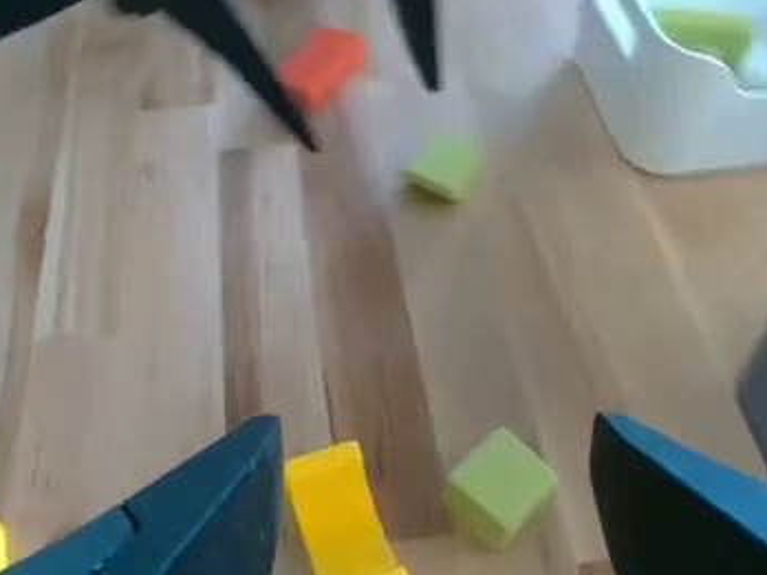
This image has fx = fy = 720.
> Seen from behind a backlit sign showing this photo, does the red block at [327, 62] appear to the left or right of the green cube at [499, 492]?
Right
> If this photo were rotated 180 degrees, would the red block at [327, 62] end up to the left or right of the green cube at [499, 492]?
Right
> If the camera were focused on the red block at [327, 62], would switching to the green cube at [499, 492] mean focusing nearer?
Yes
